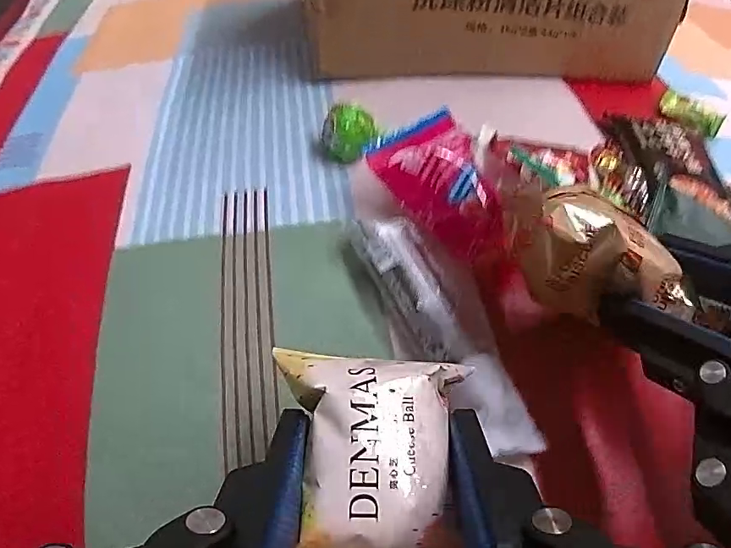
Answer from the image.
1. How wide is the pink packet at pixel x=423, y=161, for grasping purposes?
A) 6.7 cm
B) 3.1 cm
B
